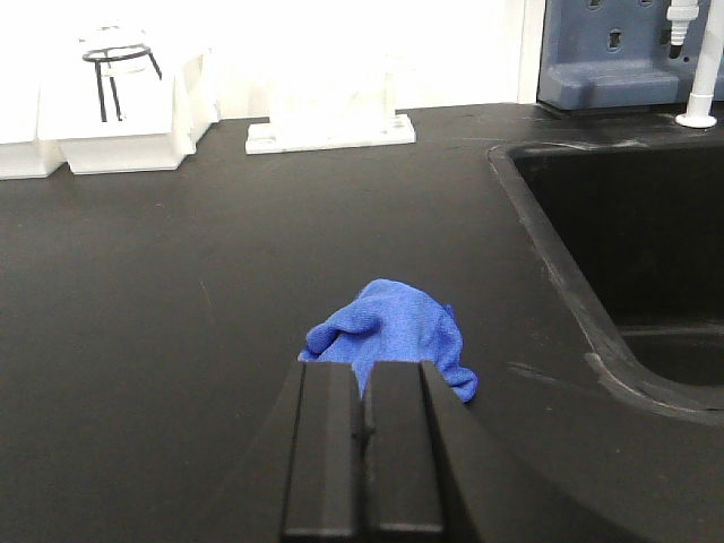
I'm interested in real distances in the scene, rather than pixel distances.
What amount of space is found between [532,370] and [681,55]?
643mm

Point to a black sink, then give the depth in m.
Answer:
(634, 239), 0.739 m

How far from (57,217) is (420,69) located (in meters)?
0.535

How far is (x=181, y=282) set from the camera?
0.463 metres

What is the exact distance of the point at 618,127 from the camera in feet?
2.396

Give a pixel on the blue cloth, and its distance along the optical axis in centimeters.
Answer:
[396,329], 29.8 centimeters

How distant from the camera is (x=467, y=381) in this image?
327mm

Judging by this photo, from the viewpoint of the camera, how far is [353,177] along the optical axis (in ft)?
2.110

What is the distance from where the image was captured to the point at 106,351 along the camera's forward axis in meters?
0.390

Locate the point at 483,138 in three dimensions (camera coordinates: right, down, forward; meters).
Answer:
(0.157, -0.149, 0.725)

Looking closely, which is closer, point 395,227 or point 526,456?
point 526,456

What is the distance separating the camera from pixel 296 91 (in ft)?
2.334

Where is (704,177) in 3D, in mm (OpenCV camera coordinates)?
(420, -95, 696)

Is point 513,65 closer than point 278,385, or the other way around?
point 278,385

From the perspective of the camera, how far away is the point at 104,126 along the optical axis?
65.6cm

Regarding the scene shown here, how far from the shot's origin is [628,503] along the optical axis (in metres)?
0.268

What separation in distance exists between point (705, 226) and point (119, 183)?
72.9 cm

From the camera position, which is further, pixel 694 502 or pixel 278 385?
pixel 278 385

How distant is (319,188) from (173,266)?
0.195 meters
